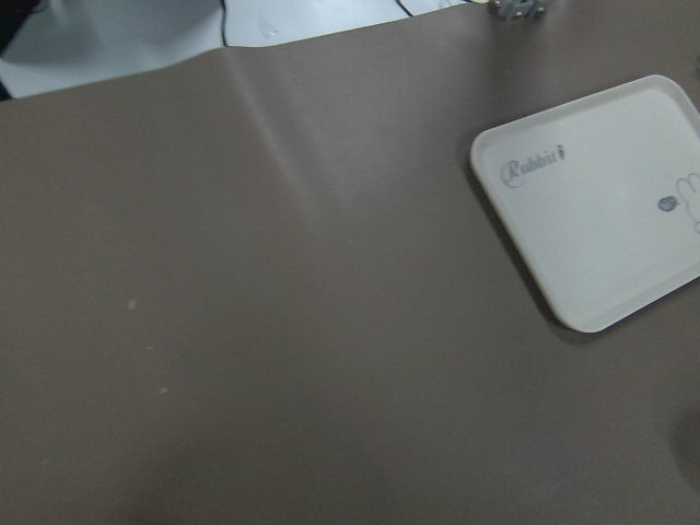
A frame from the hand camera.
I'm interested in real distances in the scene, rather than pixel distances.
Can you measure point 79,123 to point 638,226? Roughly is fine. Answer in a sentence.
The Euclidean distance from point 79,123 to point 638,226 measures 55 cm.
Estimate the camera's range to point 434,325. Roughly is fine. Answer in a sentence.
From the viewpoint of this photo, point 434,325 is 45 cm away.
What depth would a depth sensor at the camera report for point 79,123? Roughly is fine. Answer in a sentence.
The z-distance from the camera to point 79,123 is 44 cm.
